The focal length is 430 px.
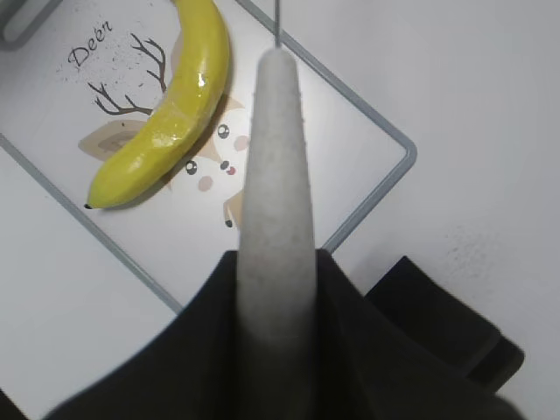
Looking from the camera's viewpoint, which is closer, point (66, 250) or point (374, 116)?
point (374, 116)

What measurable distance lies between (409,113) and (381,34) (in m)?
0.064

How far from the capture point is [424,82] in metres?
0.326

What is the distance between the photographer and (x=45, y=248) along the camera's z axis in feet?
1.182

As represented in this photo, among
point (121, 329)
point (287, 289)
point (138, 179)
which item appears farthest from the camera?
point (121, 329)

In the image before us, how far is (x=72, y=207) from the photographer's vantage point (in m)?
0.355

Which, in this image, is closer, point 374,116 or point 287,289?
point 287,289

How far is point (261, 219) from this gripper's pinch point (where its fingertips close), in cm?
3.2

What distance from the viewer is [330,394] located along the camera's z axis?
0.081 meters

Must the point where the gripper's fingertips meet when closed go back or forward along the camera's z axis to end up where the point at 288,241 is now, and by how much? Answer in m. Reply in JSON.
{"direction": "back", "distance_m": 0.027}

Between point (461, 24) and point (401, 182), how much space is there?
0.125m

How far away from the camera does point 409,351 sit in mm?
73

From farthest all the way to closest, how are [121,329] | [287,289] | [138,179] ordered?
[121,329]
[138,179]
[287,289]

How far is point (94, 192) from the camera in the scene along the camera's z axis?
32.1cm

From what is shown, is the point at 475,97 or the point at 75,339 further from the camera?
the point at 75,339

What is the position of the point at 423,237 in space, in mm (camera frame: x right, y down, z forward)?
(108, 33, 327)

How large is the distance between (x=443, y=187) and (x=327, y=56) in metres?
0.133

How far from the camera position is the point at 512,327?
32.0cm

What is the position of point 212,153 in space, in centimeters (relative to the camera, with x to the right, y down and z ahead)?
(-5.5, -3.2, 33.9)

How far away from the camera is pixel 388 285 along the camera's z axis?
1.074 feet

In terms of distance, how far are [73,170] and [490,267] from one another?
0.335m

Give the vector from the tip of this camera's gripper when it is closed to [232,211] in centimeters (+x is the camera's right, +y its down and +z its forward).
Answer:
(-3.8, -1.2, 21.6)

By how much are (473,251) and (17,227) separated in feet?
1.204

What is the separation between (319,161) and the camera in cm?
32.9

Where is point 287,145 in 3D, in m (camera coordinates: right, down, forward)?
(0.001, -0.012, 0.103)

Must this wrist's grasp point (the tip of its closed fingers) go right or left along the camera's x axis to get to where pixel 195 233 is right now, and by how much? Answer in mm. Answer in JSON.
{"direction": "left", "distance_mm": 67}

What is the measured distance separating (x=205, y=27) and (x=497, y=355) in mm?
274
